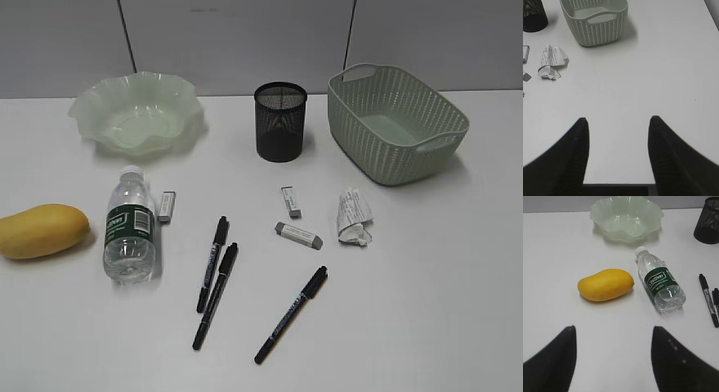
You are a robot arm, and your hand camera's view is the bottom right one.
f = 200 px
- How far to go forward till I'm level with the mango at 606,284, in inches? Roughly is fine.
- 11 inches
